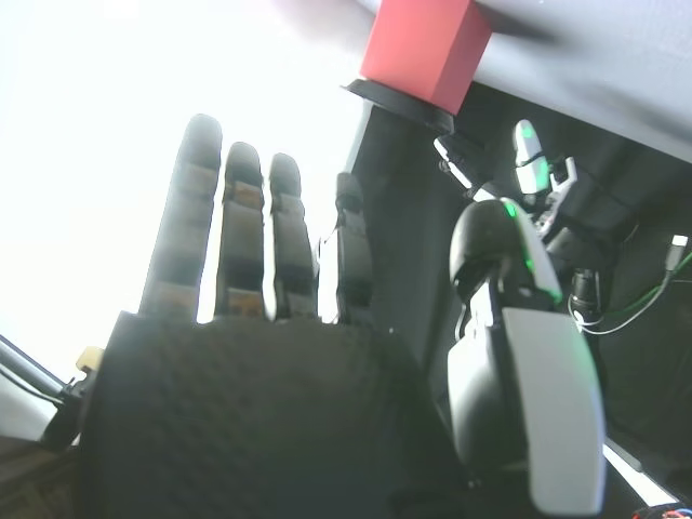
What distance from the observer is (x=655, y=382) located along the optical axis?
90.8 centimetres

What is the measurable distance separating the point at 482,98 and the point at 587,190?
1.300ft

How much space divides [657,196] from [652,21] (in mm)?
756

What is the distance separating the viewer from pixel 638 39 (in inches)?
12.70

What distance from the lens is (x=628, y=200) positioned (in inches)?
35.01

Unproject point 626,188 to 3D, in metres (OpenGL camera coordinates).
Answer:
(0.679, 0.244, -0.888)

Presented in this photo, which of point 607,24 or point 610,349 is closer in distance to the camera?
point 607,24

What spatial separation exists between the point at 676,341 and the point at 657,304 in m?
0.100

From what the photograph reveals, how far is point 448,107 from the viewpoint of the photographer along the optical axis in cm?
47.7

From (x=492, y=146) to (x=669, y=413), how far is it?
85.9 centimetres

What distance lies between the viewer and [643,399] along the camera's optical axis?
92.8 centimetres

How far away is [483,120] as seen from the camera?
3.449ft

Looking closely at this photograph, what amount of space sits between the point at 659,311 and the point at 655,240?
7.07 inches

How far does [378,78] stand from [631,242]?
81.3cm

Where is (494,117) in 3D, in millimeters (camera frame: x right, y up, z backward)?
(398, 487, -1034)

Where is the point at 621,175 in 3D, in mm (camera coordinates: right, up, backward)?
(666, 277, -890)

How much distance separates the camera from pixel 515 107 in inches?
39.36

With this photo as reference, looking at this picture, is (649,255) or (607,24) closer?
(607,24)

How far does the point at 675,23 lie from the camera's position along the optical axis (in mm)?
268

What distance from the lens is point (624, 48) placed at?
0.357 metres
